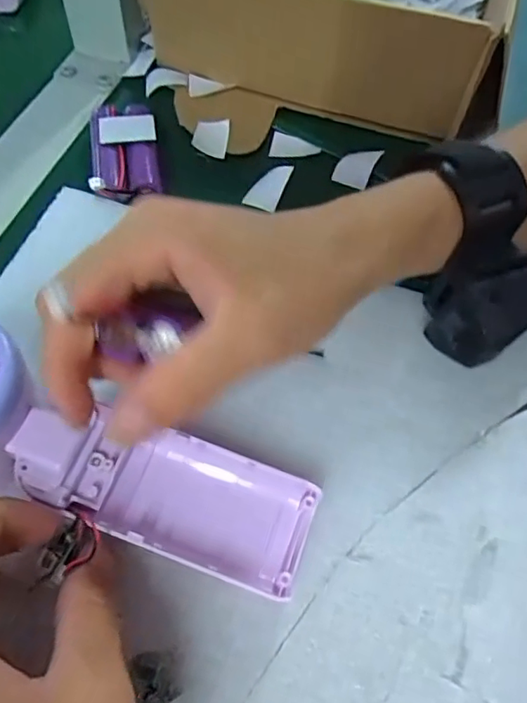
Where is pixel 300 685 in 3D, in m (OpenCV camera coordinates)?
(0.013, 0.115, 0.192)

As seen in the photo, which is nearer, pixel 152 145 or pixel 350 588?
pixel 350 588

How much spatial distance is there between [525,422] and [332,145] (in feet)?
0.647

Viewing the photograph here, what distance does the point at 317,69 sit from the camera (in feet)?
1.055

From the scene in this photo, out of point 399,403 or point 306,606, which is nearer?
point 306,606

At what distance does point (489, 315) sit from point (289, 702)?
0.534 ft

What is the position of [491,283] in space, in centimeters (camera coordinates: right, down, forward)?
(9.5, -2.8, 23.2)

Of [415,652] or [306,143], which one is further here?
[306,143]

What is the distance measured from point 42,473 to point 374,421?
0.136 m

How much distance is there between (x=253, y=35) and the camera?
0.318m

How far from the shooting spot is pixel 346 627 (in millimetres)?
201

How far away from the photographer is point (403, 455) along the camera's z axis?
0.236 m

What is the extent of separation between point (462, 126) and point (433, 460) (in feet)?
0.678

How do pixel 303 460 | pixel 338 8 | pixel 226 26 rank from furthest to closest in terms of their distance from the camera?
pixel 226 26 → pixel 338 8 → pixel 303 460

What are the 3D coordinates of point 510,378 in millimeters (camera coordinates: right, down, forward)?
(116, 13, 260)

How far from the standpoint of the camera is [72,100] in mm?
349

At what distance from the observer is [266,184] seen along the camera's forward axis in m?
0.316

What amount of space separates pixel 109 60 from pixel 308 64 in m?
0.140

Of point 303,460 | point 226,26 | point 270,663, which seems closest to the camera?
point 270,663

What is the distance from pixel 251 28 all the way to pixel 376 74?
7.6 centimetres

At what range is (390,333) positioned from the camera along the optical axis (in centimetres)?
26.3

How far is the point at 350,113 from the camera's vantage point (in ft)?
1.133

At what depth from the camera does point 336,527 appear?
22.0 cm
